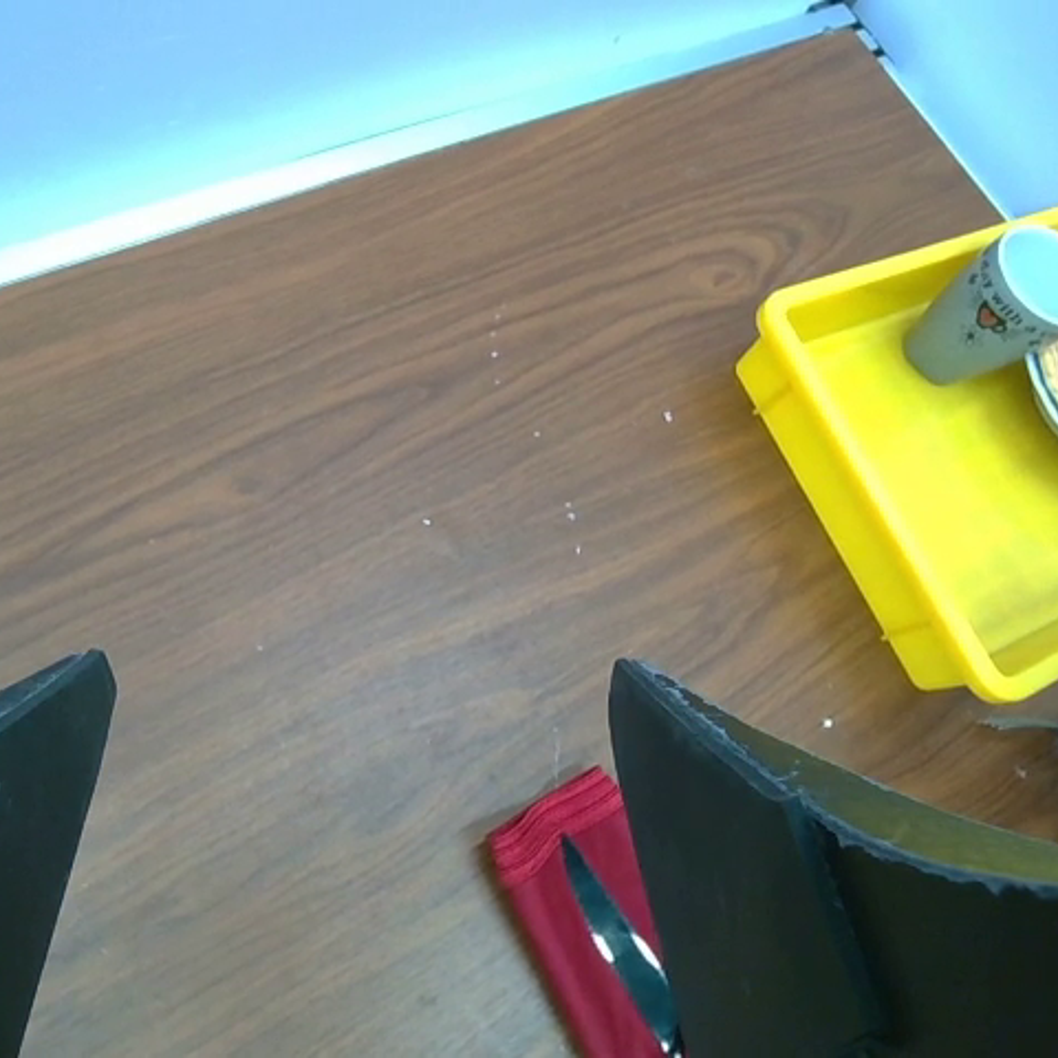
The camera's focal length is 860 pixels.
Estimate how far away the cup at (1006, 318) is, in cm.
49.3
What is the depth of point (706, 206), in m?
0.578
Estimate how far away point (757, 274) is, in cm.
56.6
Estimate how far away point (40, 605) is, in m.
0.410
